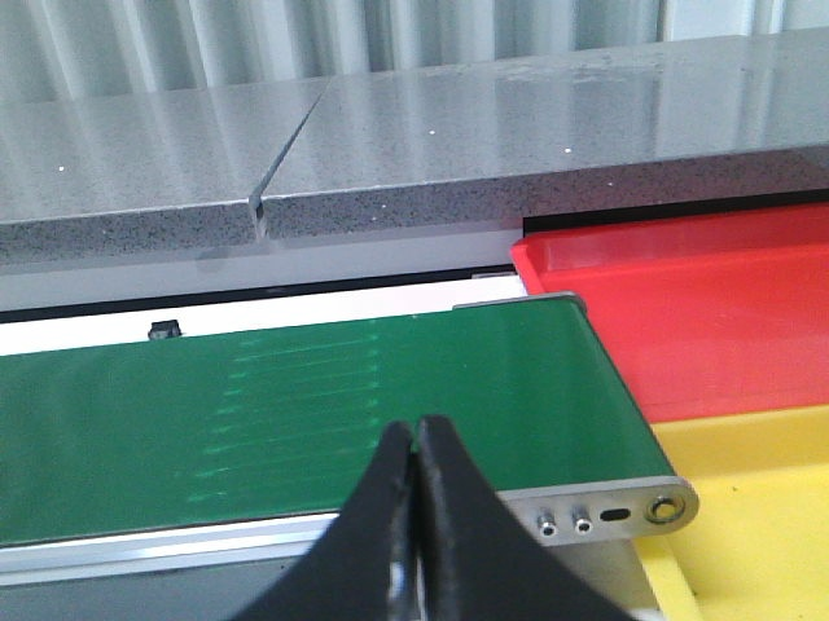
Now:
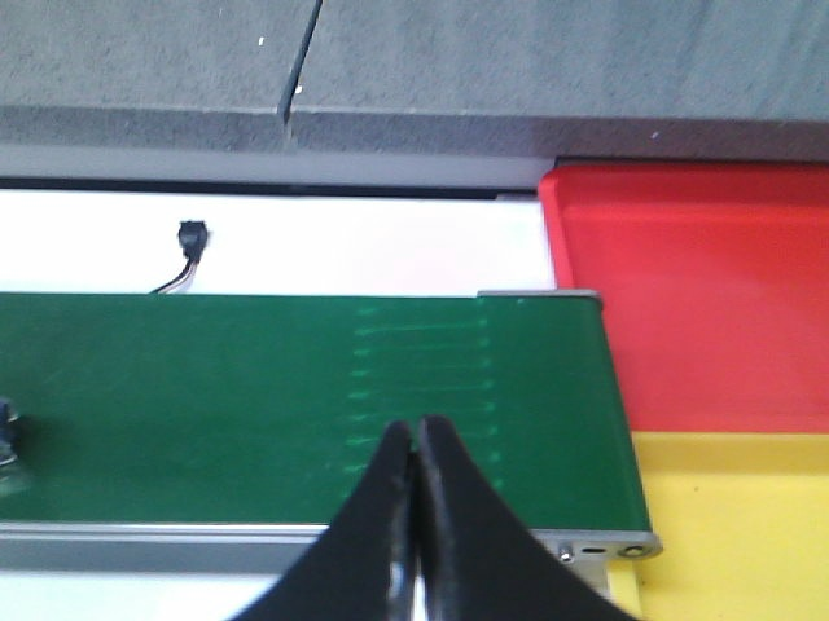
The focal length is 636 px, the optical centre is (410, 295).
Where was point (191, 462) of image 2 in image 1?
[132, 478]
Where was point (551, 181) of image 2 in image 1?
[522, 246]
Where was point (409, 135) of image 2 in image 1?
[376, 211]
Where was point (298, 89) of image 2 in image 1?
[269, 186]
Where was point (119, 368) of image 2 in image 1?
[64, 407]
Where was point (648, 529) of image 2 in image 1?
[672, 474]
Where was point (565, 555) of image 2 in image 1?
[581, 521]
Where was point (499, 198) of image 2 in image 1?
[474, 277]
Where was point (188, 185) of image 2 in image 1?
[165, 299]
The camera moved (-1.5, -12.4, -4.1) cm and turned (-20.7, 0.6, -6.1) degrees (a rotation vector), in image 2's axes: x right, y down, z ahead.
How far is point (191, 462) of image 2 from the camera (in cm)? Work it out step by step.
Same point in image 1: (132, 478)
Lens distortion: small
With the camera's turn undone = (132, 478) rotated by (20.7, -0.6, 6.1) degrees = (127, 214)
Disparity in y = 214 − 462 = -248 px
Pixels from centre = 214 − 295 = -81 px
Depth = (focal length × move down − pixels from centre × move ahead) ÷ disparity = (636 × (-12.4) − (-81) × (-4.1)) ÷ (-248) = (-7886.4 − 332.1) ÷ (-248) = -8218.5 ÷ (-248) = 33.1 cm
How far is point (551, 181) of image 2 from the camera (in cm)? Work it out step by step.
Same point in image 1: (522, 246)
Lens distortion: small
With the camera's turn undone = (522, 246) rotated by (20.7, -0.6, 6.1) degrees = (544, 12)
Disparity in y = 12 − 181 = -169 px
Pixels from centre = 12 − 295 = -283 px
Depth = (focal length × move down − pixels from centre × move ahead) ÷ disparity = (636 × (-12.4) − (-283) × (-4.1)) ÷ (-169) = (-7886.4 − 1160.3) ÷ (-169) = -9046.7 ÷ (-169) = 53.5 cm
